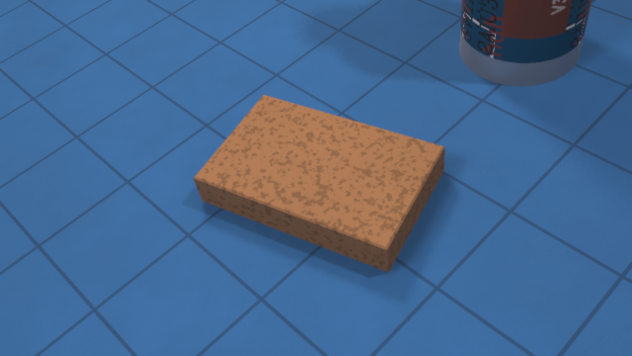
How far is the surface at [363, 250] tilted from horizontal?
around 90 degrees
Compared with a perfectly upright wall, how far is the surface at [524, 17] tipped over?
around 0 degrees
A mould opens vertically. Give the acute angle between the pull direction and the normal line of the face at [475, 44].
around 89 degrees
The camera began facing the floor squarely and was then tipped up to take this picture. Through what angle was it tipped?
around 42 degrees
